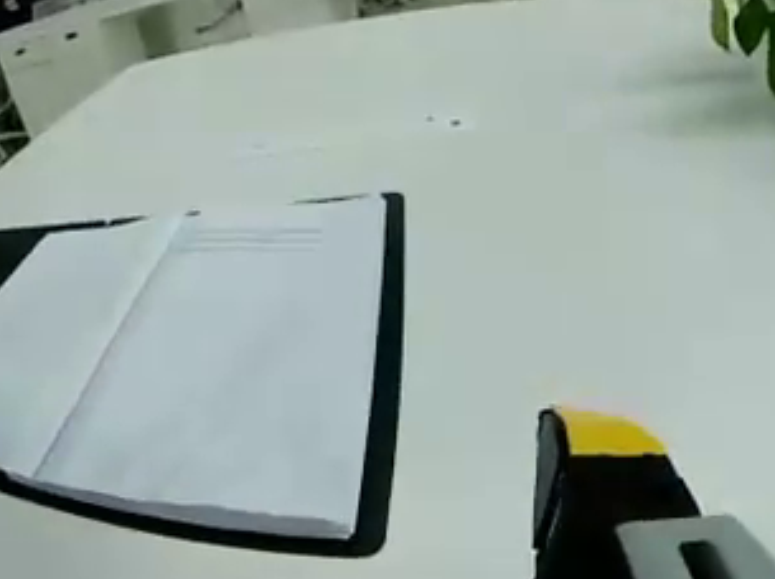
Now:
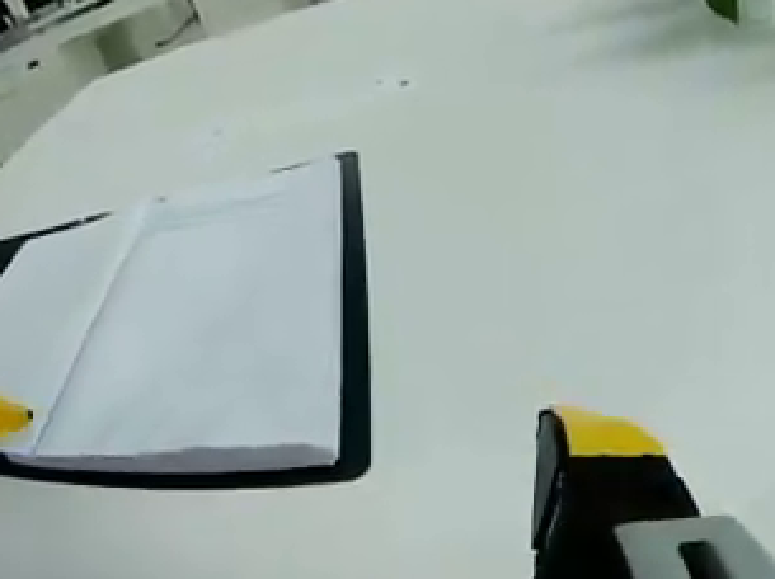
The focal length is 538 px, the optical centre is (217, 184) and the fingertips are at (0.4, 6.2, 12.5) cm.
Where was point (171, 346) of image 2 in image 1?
[192, 384]
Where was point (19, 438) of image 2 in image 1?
[21, 457]
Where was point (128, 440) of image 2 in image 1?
[138, 483]
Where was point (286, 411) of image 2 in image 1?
[307, 474]
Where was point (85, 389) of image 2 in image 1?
[96, 416]
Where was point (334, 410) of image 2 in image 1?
[355, 478]
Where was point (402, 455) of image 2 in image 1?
[419, 535]
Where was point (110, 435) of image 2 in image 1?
[120, 473]
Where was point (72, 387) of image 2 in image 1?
[82, 411]
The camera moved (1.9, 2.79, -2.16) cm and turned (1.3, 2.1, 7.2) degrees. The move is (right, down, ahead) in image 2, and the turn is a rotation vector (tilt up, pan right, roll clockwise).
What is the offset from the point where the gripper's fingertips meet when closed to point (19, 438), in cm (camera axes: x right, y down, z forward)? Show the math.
Match in image 1: (21, 457)
Lens distortion: too large to triangulate
Estimated depth ~ 30.8 cm
Right of the camera ~ -13.0 cm
Down from the camera ~ 16.7 cm
Offset = (right, down, depth) - fingertips = (-13.0, 16.7, 30.8) - (0.4, 6.2, 12.5) = (-13.4, 10.5, 18.3) cm
Would the fingertips close on that exact spot? no
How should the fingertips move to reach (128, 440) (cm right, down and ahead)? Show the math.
Match in image 1: (138, 483)
Lens distortion: too large to triangulate
Estimated depth ~ 27.7 cm
Right of the camera ~ -5.0 cm
Down from the camera ~ 14.5 cm
Offset = (right, down, depth) - fingertips = (-5.0, 14.5, 27.7) - (0.4, 6.2, 12.5) = (-5.4, 8.3, 15.2) cm
Would the fingertips close on that exact spot? no
